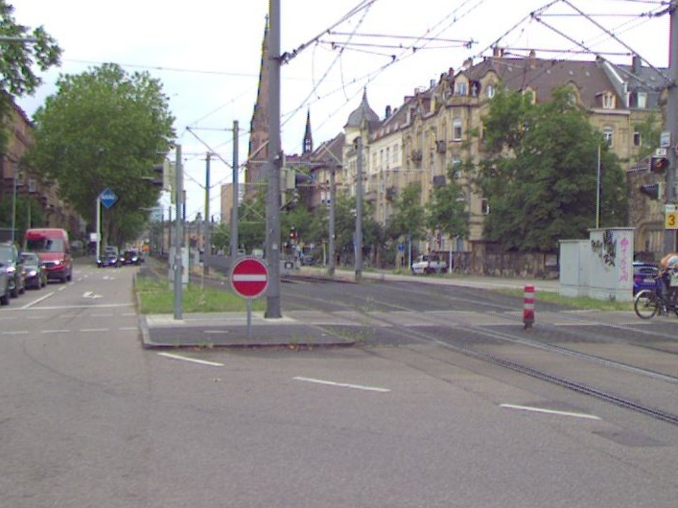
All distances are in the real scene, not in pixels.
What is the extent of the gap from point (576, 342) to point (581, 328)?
9.88 feet

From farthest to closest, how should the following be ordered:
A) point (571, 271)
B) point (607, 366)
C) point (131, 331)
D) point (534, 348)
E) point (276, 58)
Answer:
point (571, 271), point (276, 58), point (131, 331), point (534, 348), point (607, 366)

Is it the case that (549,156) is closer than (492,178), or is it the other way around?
(549,156)

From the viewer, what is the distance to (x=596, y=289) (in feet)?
93.1

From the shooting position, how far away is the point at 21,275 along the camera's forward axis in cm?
3656

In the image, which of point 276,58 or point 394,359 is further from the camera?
point 276,58

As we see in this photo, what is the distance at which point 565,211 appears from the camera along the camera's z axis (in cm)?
6074

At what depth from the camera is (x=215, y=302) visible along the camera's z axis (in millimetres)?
23226

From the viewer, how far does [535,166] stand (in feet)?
205

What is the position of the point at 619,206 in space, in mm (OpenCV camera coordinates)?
(22180, -3603, 75129)

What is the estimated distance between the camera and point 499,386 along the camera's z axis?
10.2 metres

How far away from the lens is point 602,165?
6204 centimetres

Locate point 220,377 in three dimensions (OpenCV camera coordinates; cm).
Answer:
(-138, 139, 1111)

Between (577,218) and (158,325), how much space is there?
46.4 metres

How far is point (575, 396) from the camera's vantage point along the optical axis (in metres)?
9.56

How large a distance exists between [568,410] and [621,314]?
1361 cm

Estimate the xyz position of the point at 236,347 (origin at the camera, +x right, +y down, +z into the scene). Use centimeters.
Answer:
(-152, 133, 1410)

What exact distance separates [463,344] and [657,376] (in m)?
4.01

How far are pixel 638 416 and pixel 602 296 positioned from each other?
792 inches

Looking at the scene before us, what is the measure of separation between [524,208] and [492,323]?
4397cm

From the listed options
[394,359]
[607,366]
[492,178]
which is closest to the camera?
[607,366]

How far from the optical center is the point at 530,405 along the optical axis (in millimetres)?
8953

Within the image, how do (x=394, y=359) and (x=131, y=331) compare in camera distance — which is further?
(x=131, y=331)
